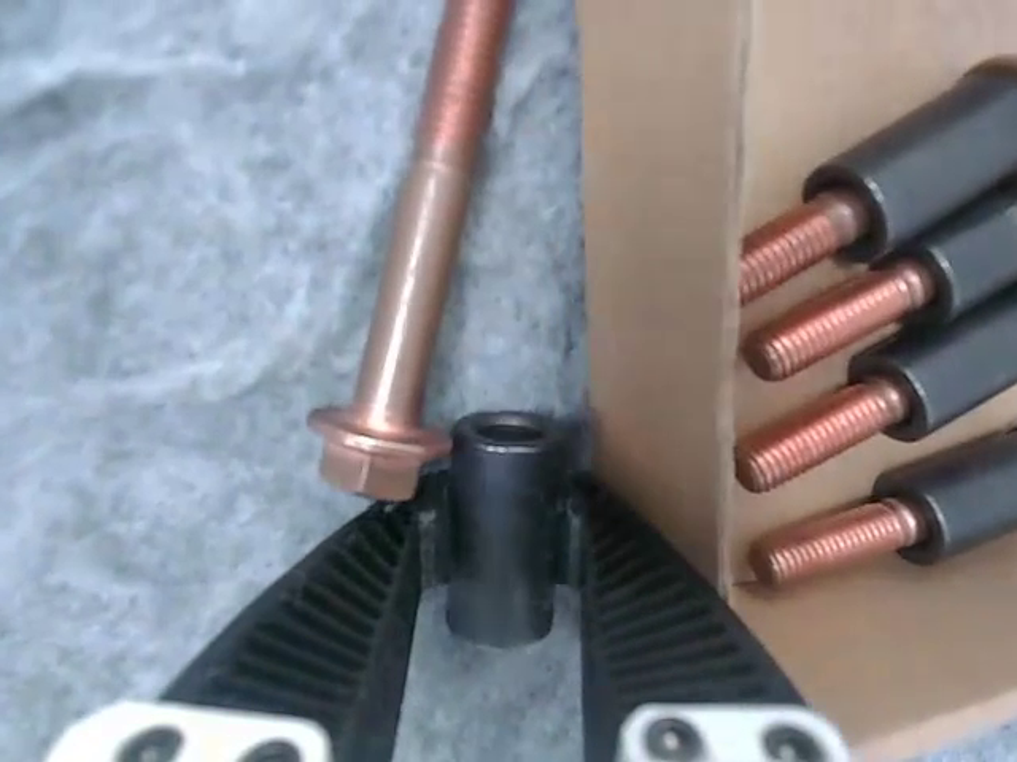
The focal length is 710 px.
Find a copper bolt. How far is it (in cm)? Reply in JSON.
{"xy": [417, 270], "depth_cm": 10.6}
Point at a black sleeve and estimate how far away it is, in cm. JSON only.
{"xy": [506, 556], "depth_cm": 11.5}
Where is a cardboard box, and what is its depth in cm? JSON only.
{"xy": [660, 270], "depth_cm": 10.1}
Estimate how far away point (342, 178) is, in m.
0.110
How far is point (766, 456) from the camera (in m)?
0.133
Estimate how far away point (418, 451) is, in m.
0.106
